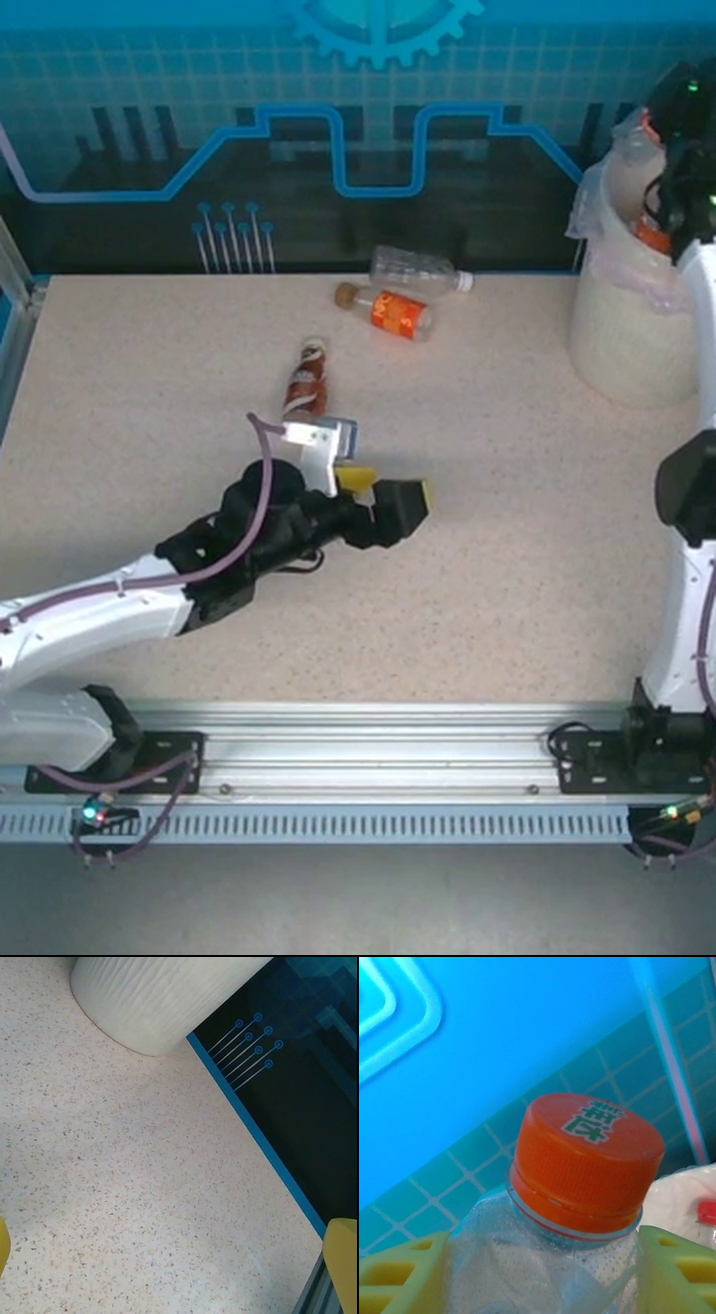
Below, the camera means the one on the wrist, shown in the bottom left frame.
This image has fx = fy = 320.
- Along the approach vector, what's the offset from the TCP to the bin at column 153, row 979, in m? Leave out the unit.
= 0.397
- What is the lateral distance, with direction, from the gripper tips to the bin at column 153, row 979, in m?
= left by 0.019
